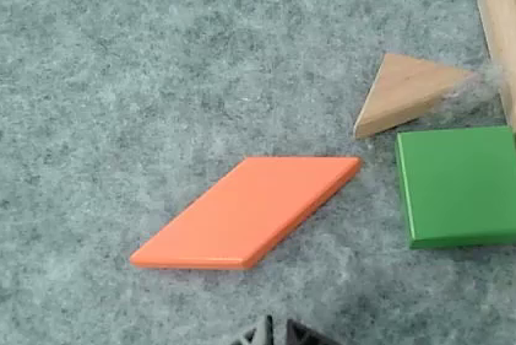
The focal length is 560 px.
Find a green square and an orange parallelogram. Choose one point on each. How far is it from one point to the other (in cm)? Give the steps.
Green square: at (465, 186), depth ≈ 15.5 cm
Orange parallelogram: at (248, 211), depth ≈ 15.8 cm
Gap in the image plane ≈ 6.1 cm
Depth gap = 15.8 - 15.5 = 0.3 cm
Distance = √(gap in the image plane² + depth gap²) = √(6.1² + 0.3²) = 6.1 cm
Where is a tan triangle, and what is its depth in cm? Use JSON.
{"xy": [405, 92], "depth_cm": 17.3}
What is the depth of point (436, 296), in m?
0.15
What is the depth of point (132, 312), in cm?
15.5
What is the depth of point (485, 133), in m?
0.16
